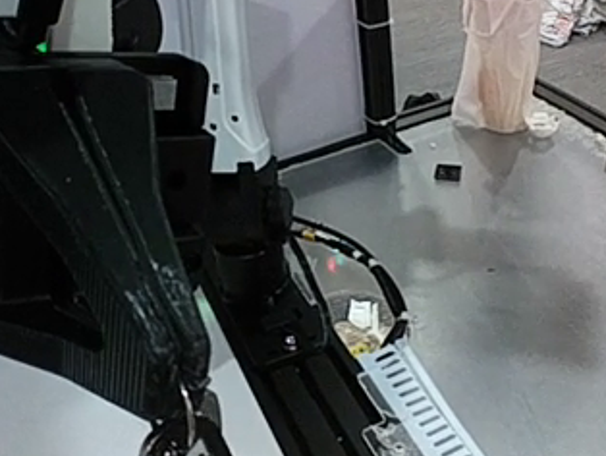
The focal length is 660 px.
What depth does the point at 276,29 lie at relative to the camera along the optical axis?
2.384ft

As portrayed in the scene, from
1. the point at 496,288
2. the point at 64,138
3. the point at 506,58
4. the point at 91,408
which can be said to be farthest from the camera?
the point at 506,58

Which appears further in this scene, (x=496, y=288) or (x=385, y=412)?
(x=496, y=288)

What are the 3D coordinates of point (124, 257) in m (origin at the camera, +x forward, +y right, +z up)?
(0.107, -0.029, -0.005)

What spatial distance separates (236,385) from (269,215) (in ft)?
0.47

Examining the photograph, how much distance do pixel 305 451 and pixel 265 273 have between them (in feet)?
0.53

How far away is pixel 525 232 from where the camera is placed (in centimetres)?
65.3

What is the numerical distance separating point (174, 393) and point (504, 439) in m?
0.42

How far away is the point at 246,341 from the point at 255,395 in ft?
0.18

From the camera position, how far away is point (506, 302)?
1.896ft

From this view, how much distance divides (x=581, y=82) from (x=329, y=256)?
7.683 feet

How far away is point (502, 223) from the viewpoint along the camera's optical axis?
0.67 meters

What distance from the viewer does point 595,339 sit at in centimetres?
52.5

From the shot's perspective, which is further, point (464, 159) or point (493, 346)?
point (464, 159)

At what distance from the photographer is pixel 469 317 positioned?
0.57m

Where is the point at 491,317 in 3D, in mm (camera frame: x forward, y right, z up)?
(564, 165, -79)

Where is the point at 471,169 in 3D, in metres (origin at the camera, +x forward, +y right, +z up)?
(0.756, 0.197, 0.066)

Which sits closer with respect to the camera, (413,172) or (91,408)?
(91,408)

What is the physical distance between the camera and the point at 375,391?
0.51 metres

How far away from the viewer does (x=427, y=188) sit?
0.74m

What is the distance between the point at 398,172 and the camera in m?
0.77

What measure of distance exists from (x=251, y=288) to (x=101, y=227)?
0.47 m

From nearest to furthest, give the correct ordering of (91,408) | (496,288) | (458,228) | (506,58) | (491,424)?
(491,424) < (91,408) < (496,288) < (458,228) < (506,58)
